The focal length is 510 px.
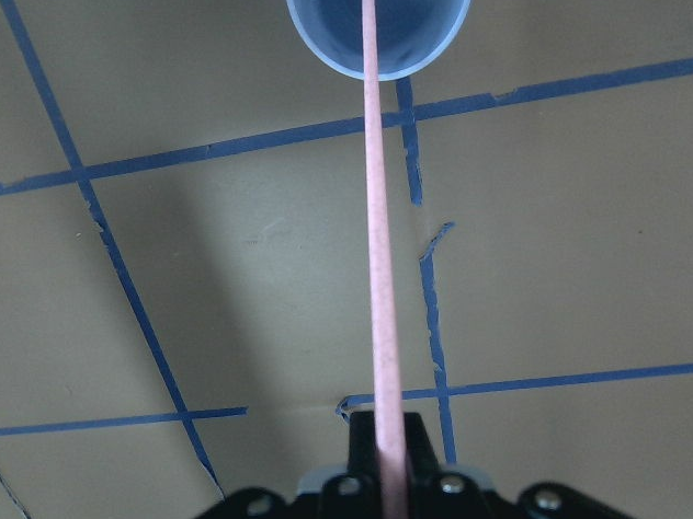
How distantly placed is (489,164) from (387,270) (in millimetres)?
203

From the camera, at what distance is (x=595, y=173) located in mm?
344

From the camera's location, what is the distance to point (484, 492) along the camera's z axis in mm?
117

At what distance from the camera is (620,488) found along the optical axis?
478 mm

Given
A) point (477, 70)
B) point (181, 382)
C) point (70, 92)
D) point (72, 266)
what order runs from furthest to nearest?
point (181, 382)
point (72, 266)
point (70, 92)
point (477, 70)

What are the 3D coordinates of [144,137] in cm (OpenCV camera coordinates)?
(-14.2, -8.6, 35.8)

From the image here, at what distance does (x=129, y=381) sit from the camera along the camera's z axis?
0.466 metres

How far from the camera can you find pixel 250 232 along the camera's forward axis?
38.6 cm

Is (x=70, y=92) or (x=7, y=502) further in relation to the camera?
(x=7, y=502)

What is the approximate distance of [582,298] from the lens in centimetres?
38.9

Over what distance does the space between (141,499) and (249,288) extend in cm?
30.3

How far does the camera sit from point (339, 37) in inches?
10.57

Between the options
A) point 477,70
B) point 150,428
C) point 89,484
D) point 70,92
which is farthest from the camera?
point 89,484

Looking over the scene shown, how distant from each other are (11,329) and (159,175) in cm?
21.6

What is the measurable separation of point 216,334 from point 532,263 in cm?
26.1

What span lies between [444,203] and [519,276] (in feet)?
0.274

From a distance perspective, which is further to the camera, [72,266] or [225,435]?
[225,435]

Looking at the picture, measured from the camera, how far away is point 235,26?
32.0 cm

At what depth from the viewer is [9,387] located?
482mm

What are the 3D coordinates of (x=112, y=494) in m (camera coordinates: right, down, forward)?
(-0.250, 0.251, 0.543)

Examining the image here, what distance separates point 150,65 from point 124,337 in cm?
23.3

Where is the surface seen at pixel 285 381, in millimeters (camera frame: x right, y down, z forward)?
(-54, 108, 451)

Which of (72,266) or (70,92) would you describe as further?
(72,266)
